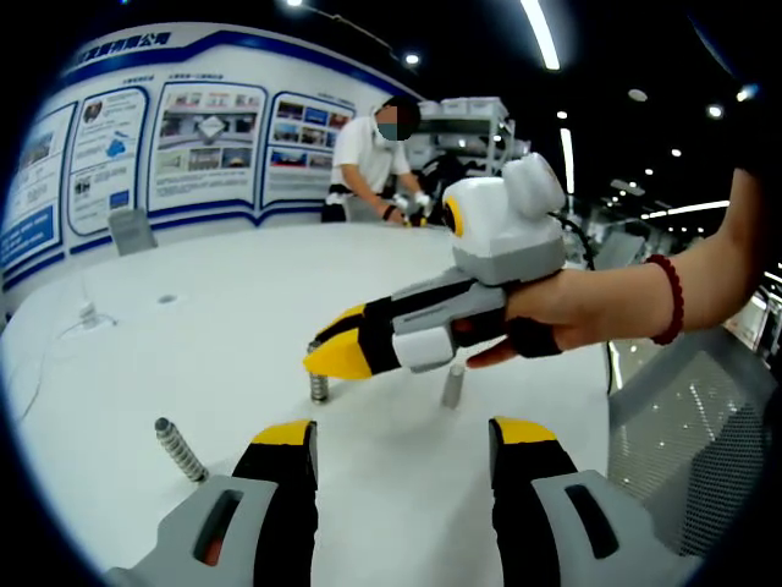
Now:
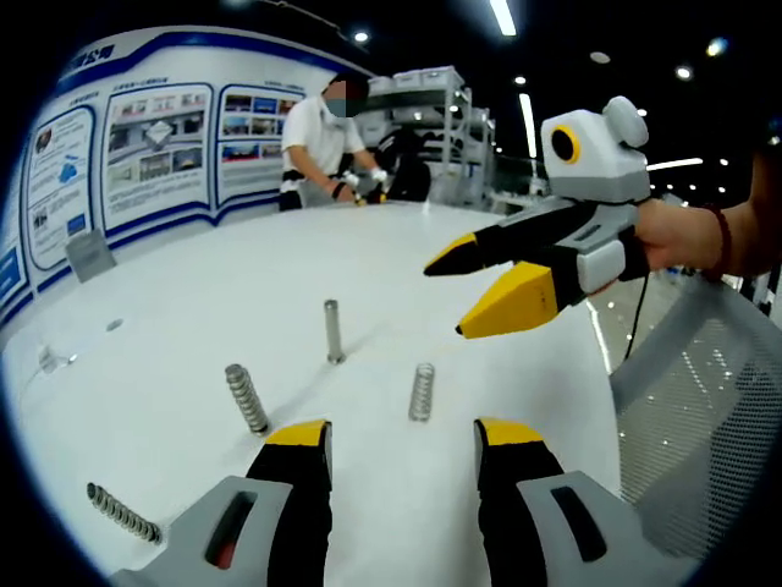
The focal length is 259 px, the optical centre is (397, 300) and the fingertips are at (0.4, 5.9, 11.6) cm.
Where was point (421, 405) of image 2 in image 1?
[452, 395]
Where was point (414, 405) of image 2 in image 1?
[447, 395]
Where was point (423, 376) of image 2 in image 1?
[454, 374]
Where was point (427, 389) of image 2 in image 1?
[457, 384]
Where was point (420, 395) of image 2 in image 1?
[452, 388]
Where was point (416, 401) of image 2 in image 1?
[448, 392]
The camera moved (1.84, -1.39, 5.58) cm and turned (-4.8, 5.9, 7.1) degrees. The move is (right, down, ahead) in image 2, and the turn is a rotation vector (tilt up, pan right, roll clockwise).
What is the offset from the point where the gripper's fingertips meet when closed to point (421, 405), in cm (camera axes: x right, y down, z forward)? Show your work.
Match in image 1: (452, 395)
Lens distortion: small
Without the rotation = (452, 395) rotated by (4.8, -5.9, -7.1) degrees = (433, 364)
Parallax in y = 364 − 405 = -41 px
Pixels from centre = 364 − 300 = 64 px
Depth = (focal length × move down − pixels from centre × move ahead) / parallax = (259 × (-1.39) − 64 × 5.58) / (-41) = (-360.01 − 357.12) / (-41) = -717.13 / (-41) = 17.5 cm
Right of the camera ≈ 1.7 cm
Down from the camera ≈ 7.6 cm
From the fingertips = (right, down, depth) − fingertips = (1.7, 7.6, 17.5) − (0.4, 5.9, 11.6) = (1.3, 1.7, 5.9) cm
Would the fingertips close on that exact spot? no
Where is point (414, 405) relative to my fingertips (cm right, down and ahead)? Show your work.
Match in image 1: (447, 395)
Lens distortion: small
Without the rotation = (447, 395) rotated by (4.8, -5.9, -7.1) degrees = (428, 365)
Parallax in y = 365 − 405 = -40 px
Pixels from centre = 365 − 300 = 65 px
Depth = (focal length × move down − pixels from centre × move ahead) / parallax = (259 × (-1.39) − 65 × 5.58) / (-40) = (-360.01 − 362.7) / (-40) = -722.71 / (-40) = 18.1 cm
Right of the camera ≈ 1.3 cm
Down from the camera ≈ 7.8 cm
From the fingertips = (right, down, depth) − fingertips = (1.3, 7.8, 18.1) − (0.4, 5.9, 11.6) = (0.9, 1.9, 6.5) cm
Would the fingertips close on that exact spot? no
